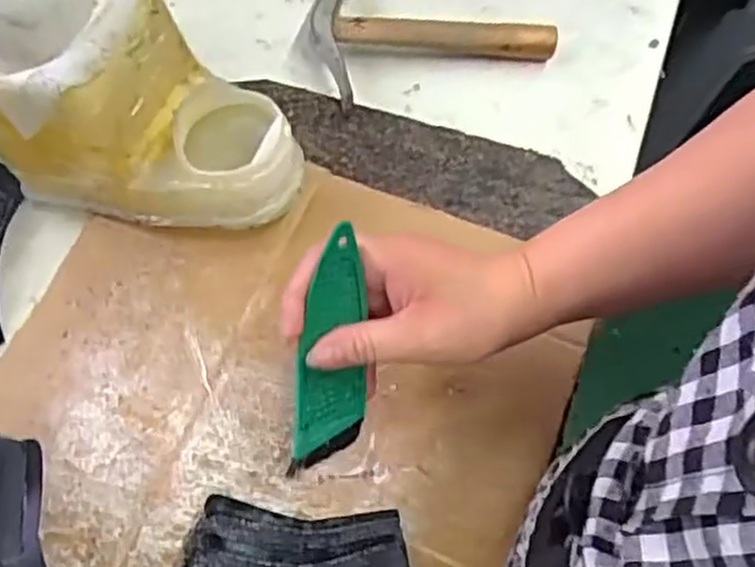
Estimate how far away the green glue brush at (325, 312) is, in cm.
38.2
